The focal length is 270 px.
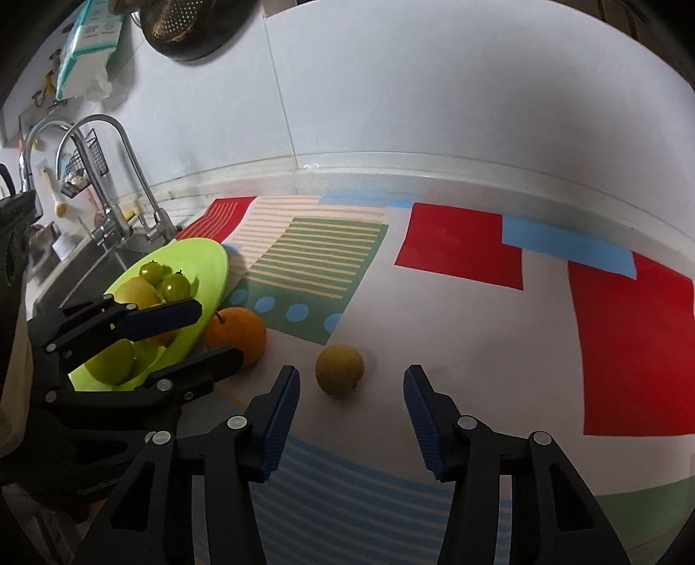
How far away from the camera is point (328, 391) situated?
136mm

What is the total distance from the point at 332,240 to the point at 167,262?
199mm

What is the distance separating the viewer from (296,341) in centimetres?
17.3

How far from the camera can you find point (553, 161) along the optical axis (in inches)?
6.74

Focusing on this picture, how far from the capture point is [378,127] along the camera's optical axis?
8.93 inches

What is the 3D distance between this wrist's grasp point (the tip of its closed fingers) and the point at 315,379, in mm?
33

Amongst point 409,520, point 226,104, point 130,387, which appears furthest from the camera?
point 226,104

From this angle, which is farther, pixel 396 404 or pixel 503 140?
pixel 503 140

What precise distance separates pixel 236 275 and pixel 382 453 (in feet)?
0.640

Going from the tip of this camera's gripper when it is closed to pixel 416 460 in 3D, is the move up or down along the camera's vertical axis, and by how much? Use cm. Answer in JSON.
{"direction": "down", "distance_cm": 4.3}

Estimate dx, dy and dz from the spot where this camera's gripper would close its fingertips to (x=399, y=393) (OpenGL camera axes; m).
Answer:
(0.025, -0.015, -0.010)

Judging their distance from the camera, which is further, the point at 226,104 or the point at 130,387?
the point at 226,104

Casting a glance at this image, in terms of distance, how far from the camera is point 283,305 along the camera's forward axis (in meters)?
0.197

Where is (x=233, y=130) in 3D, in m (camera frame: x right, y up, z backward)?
(-0.157, 0.225, -0.280)

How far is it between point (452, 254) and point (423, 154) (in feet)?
0.362

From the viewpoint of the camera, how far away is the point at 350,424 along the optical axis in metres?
0.130

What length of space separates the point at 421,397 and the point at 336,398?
0.064m

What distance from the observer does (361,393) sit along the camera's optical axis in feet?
0.467

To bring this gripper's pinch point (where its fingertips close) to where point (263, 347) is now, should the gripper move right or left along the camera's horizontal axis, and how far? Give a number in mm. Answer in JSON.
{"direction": "left", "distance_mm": 56}

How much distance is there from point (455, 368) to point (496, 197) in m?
0.171

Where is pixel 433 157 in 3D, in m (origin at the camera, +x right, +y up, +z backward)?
(0.080, 0.139, -0.227)

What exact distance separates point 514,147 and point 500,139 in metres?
0.015

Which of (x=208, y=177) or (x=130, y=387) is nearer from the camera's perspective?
(x=130, y=387)

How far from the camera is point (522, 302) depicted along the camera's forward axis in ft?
0.545

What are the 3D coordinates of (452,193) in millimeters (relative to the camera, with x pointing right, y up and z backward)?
(98, 101, -231)

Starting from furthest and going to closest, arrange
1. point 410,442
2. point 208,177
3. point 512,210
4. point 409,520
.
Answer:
point 208,177 > point 512,210 > point 410,442 > point 409,520

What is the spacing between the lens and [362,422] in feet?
0.427
